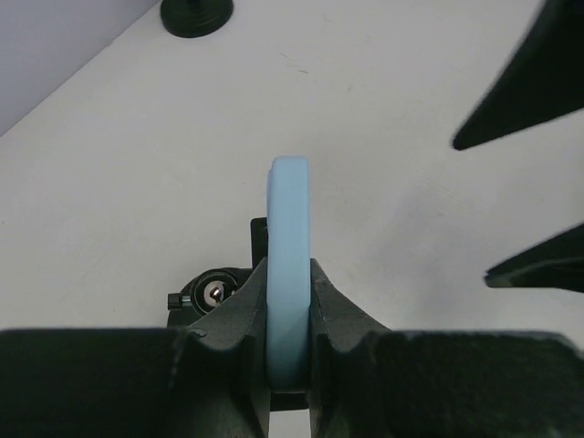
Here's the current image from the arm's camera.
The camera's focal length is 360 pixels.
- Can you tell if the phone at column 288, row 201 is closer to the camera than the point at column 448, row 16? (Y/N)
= Y
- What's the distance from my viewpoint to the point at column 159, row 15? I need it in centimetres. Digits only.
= 54.1
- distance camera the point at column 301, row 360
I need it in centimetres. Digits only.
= 9.9
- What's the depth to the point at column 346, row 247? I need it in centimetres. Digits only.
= 37.8
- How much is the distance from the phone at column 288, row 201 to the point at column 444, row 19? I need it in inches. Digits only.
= 19.8
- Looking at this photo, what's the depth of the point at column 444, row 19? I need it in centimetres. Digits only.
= 48.6
